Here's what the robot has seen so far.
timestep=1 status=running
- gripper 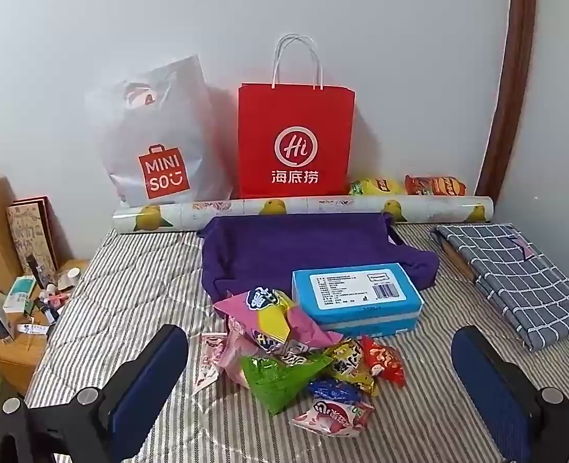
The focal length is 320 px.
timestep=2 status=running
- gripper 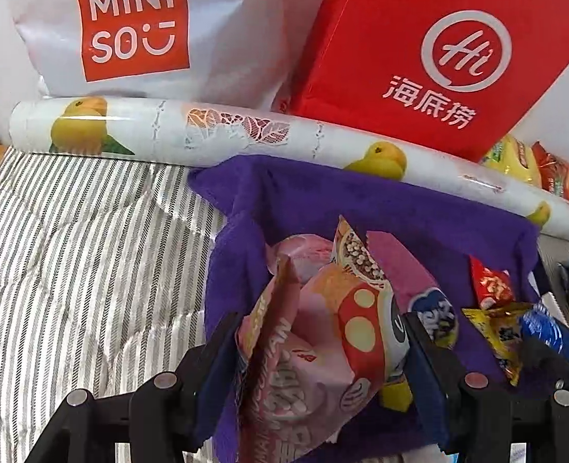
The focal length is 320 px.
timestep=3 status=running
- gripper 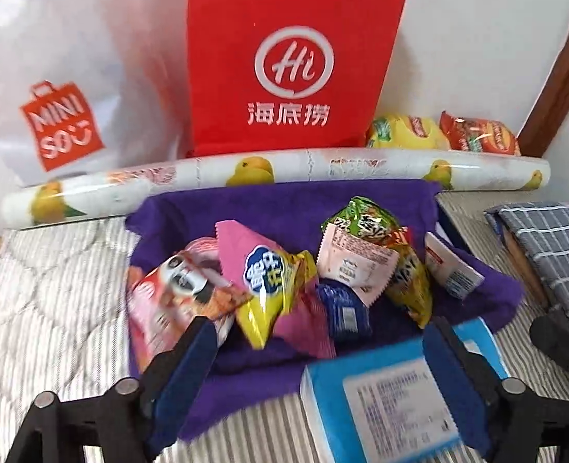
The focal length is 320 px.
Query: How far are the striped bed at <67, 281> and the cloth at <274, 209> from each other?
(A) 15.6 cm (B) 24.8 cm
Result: (B)
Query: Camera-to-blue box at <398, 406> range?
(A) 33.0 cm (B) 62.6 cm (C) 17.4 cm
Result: (C)
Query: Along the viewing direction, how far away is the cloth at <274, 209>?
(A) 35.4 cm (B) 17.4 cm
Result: (A)
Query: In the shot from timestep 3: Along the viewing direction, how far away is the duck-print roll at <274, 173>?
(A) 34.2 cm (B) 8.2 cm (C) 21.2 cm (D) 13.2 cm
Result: (A)
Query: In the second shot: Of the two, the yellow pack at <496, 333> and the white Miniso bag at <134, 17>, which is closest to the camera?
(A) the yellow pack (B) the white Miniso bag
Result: (B)
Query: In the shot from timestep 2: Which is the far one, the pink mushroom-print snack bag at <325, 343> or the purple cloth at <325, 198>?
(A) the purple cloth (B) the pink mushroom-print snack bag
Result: (A)
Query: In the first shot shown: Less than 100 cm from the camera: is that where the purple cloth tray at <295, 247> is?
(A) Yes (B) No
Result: (A)
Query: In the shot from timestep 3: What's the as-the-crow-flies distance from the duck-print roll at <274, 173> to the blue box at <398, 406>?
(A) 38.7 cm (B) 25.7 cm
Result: (B)
